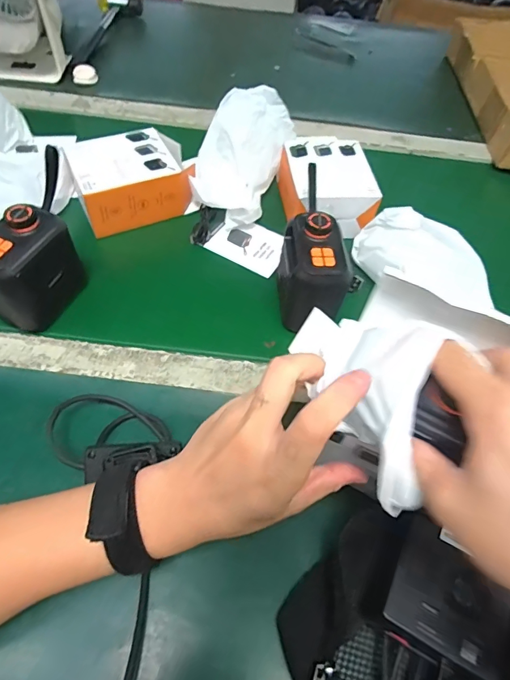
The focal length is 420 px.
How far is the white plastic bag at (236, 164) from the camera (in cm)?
51.0
